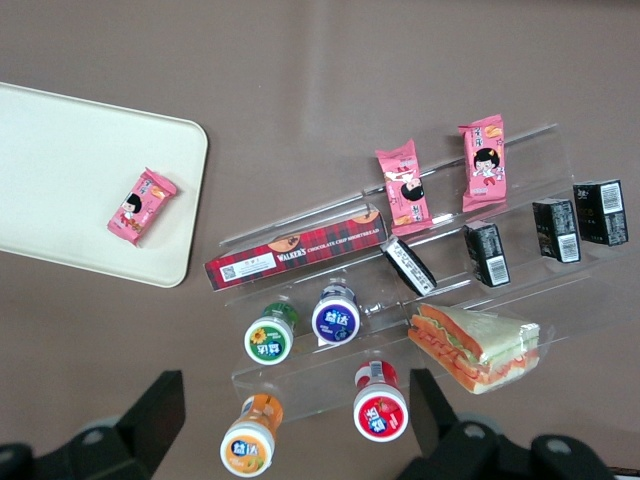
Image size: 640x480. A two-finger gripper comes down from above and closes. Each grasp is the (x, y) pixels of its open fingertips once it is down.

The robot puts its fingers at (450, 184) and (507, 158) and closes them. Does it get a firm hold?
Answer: Yes

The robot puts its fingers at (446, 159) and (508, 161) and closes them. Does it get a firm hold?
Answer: Yes

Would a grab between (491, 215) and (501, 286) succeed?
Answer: No

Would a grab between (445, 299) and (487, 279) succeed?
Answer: No

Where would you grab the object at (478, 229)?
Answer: [[458, 253], [508, 249]]

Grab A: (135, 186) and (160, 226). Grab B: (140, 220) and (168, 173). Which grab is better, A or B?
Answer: A

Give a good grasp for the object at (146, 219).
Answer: [[117, 204], [167, 226]]

